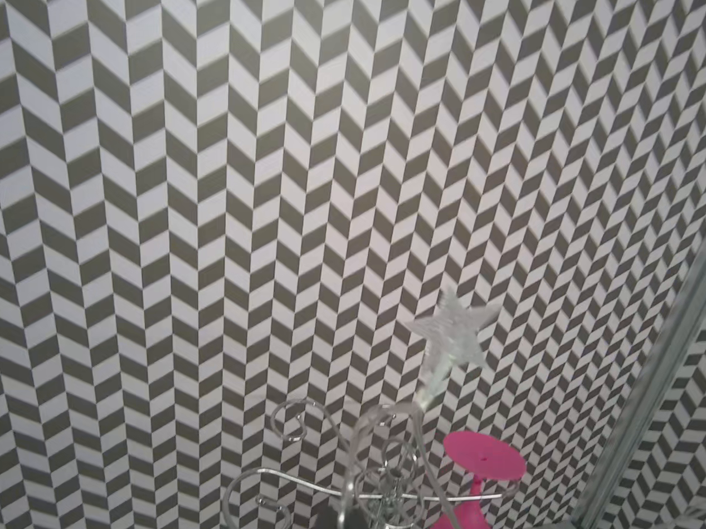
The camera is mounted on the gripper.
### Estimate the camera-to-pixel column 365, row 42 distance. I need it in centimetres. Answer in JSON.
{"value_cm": 35.4}

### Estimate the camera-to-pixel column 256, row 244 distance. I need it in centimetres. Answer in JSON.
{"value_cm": 37.6}

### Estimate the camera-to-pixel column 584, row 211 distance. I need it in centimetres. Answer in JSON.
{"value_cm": 50.2}

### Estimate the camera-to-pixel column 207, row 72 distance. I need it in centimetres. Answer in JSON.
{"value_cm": 31.6}

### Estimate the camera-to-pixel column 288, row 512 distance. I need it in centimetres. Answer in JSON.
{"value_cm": 48.6}

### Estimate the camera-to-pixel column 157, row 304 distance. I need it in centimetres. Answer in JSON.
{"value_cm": 36.0}

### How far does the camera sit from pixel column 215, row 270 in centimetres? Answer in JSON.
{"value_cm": 37.0}

